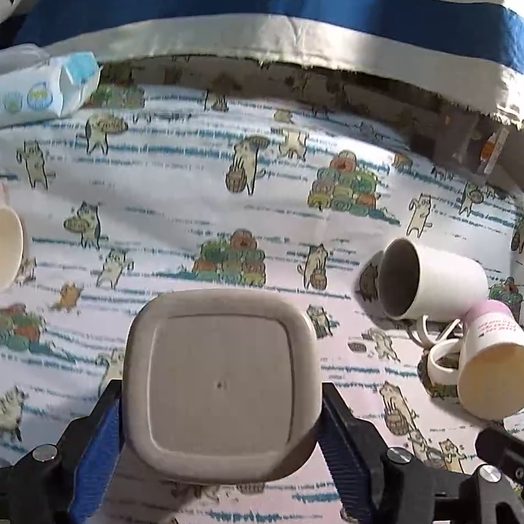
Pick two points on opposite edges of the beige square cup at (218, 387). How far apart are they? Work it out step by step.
Physical size ≈ 6.3 cm
Opposite edges: (122, 387), (321, 387)
Apparent size = 321 - 122 = 199 px
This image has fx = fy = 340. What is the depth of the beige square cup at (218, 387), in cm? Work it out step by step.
Distance from the camera = focal length × physical size / apparent size = 340 × 6.3 / 199 = 10.8 cm
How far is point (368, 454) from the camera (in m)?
0.07
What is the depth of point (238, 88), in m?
0.36
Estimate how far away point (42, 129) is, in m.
0.25
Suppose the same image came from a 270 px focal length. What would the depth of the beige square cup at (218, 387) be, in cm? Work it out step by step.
Distance from the camera = focal length × physical size / apparent size = 270 × 6.3 / 199 = 8.5 cm
